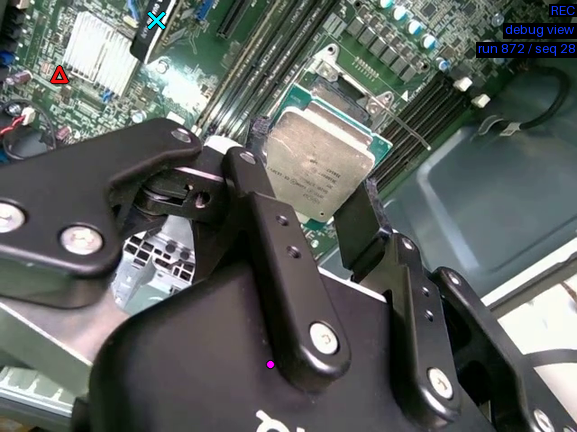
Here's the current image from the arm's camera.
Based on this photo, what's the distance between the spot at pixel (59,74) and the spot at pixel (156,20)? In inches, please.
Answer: 5 inches
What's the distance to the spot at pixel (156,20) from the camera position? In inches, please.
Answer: 7 inches
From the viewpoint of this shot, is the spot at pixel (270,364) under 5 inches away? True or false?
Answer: True
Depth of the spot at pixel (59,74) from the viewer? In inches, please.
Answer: 10 inches
